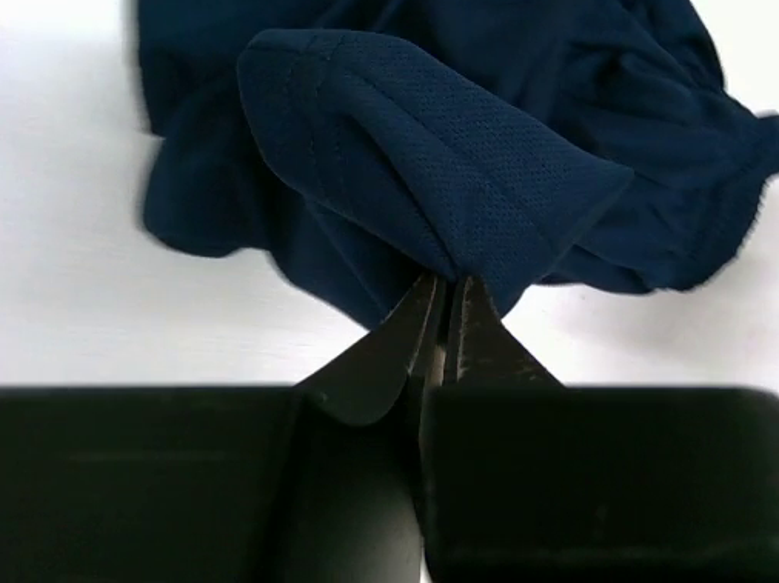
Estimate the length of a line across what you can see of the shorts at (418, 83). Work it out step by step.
Physical size ≈ 33.0 cm
Endpoints: (143, 92), (723, 74)
Apparent size = sqrt((723 - 143)^2 + (92 - 74)^2) = 580 px
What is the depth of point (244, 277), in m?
0.335
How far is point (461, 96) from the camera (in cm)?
15.4
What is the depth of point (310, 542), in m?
0.042
